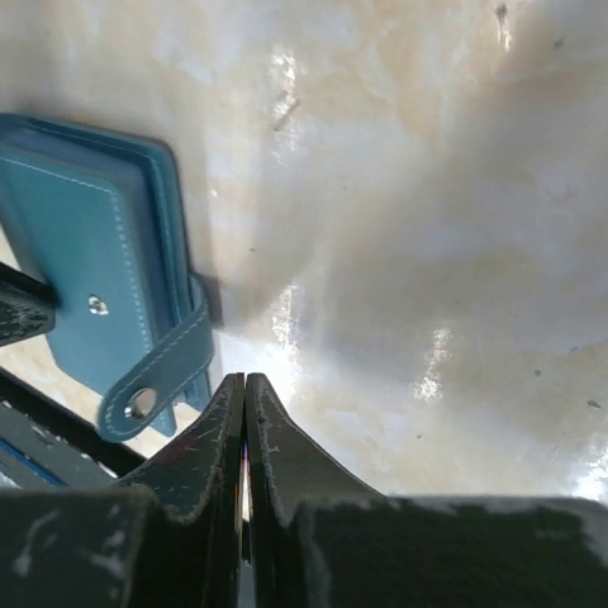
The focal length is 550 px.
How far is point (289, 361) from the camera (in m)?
0.168
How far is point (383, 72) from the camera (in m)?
0.105
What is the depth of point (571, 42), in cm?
8.6
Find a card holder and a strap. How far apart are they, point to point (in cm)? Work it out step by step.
Card holder: at (80, 183), depth ≈ 14.8 cm
Strap: at (165, 370), depth ≈ 15.4 cm
Difference in the image plane ≈ 5.6 cm
Depth difference = 15.4 - 14.8 = 0.6 cm
Straight-line distance = sqrt(difference in the image plane^2 + depth difference^2) = sqrt(5.6^2 + 0.6^2) = 5.6 cm
